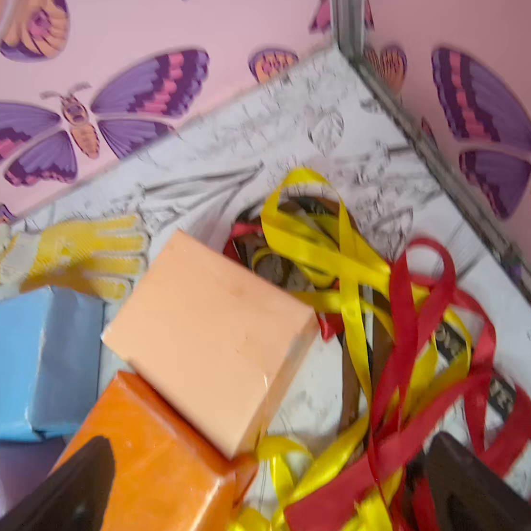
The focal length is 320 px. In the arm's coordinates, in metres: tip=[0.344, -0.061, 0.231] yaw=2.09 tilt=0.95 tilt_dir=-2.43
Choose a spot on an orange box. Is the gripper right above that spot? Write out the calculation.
Orange box: at (214, 334)
Spot straight below the gripper: (331, 445)
Offset right in the picture ≈ -0.092 m
Offset up in the picture ≈ 0.081 m
Picture right, in the arm's axes = (cos(yaw), sin(yaw)) = (cos(2.09), sin(2.09)) = (-0.496, 0.868)
Picture up, in the arm's axes = (-sin(yaw), cos(yaw)) = (-0.868, -0.496)
Move = offset right * picture right + offset up * picture up = -0.092 * (-0.496, 0.868) + 0.081 * (-0.868, -0.496) = (-0.025, -0.120) m
Goal = tip + move = (0.344, -0.061) + (-0.025, -0.120) = (0.319, -0.181) m
Distance to move = sqrt((-0.025)^2 + (-0.120)^2) = 0.123 m
Lined up (within 0.02 m)? 0.123 >= 0.02, so no
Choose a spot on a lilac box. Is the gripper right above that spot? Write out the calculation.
Lilac box: at (10, 470)
Spot straight below the gripper: (331, 445)
Offset right in the picture ≈ -0.282 m
Offset up in the picture ≈ -0.021 m
Picture right, in the arm's axes = (cos(yaw), sin(yaw)) = (cos(2.09), sin(2.09)) = (-0.496, 0.868)
Picture up, in the arm's axes = (-sin(yaw), cos(yaw)) = (-0.868, -0.496)
Move = offset right * picture right + offset up * picture up = -0.282 * (-0.496, 0.868) + (-0.021) * (-0.868, -0.496) = (0.158, -0.234) m
Goal = tip + move = (0.344, -0.061) + (0.158, -0.234) = (0.502, -0.295) m
Distance to move = sqrt(0.158^2 + (-0.234)^2) = 0.282 m
Lined up (within 0.02 m)? 0.282 >= 0.02, so no
